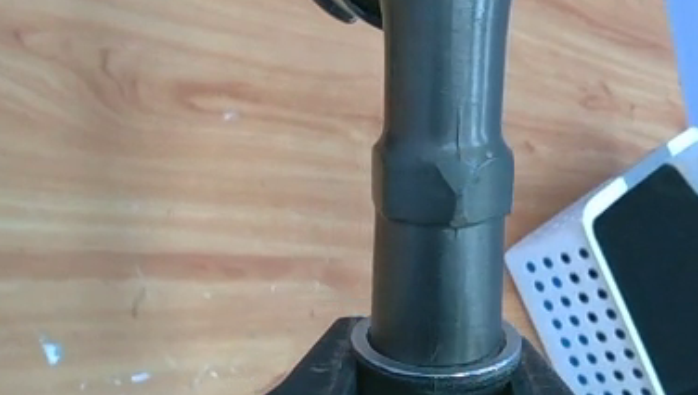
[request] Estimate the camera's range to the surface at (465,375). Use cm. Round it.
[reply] roughly 11 centimetres
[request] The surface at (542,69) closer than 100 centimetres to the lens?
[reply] yes
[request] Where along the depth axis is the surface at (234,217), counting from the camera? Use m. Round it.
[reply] roughly 0.44 metres
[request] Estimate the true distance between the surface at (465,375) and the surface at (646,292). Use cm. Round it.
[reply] roughly 48 centimetres
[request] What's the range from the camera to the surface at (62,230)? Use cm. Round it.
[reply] roughly 38 centimetres
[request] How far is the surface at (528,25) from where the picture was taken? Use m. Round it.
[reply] roughly 0.66 metres
